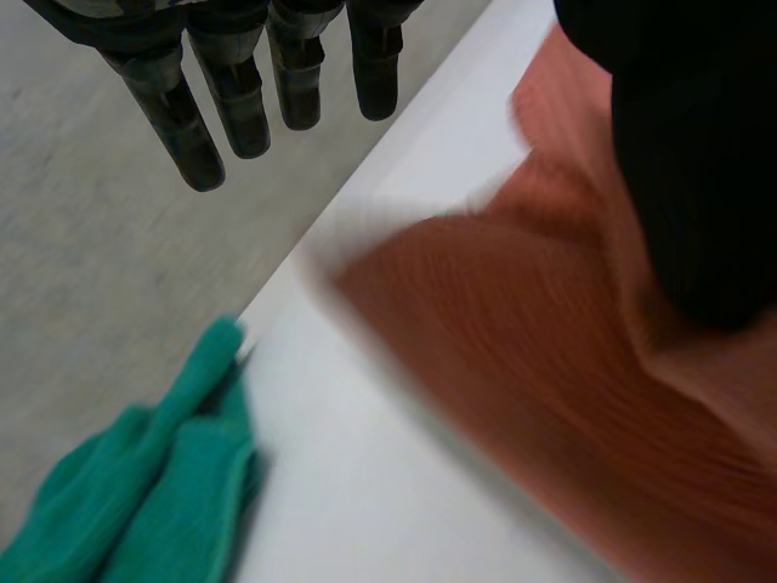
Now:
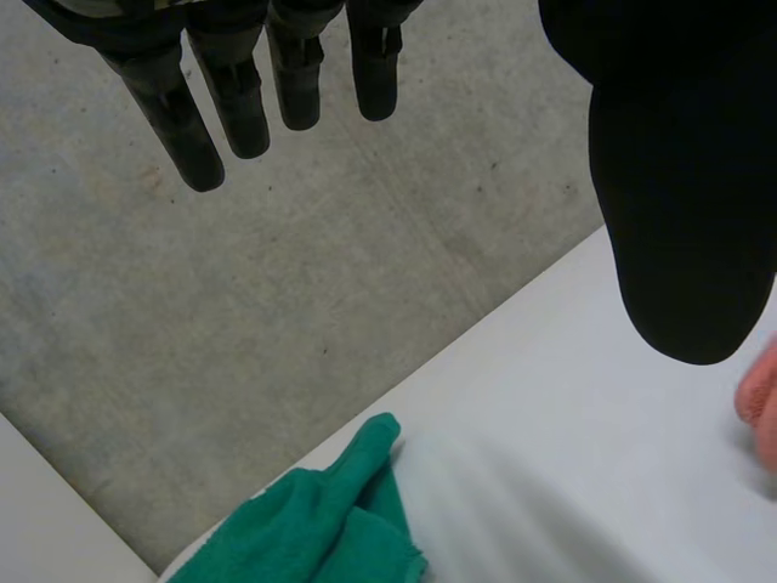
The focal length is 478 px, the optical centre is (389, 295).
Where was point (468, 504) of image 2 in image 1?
[306, 375]
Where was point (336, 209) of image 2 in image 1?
[116, 106]
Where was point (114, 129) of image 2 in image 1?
out of view
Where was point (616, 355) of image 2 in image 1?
[441, 171]
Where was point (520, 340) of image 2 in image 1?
[359, 201]
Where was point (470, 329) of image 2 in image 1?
[318, 214]
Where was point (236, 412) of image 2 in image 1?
[72, 375]
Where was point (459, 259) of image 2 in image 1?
[285, 138]
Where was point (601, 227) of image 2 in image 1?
[431, 72]
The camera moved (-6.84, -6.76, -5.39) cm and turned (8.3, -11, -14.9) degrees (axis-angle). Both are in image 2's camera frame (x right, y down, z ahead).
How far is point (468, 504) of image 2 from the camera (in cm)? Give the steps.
Match in image 1: (306, 375)
Lens distortion: small
With the camera's turn undone = (306, 375) rotated by (-8.3, 11, 14.9) degrees = (370, 433)
Disparity in x = 370 - 468 = -98 px
Pixels from centre = 370 - 389 = -19 px
Depth = (focal length · move right - pixels from centre · move ahead) / disparity = (478 · (-6.84) - (-19) · (-5.39)) / (-98) = (-3269.52 - 102.41) / (-98) = -3371.93 / (-98) = 34.4 cm
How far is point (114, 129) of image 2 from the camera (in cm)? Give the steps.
Match in image 1: out of view, so can't triangulate
Depth ≈ 58.4 cm
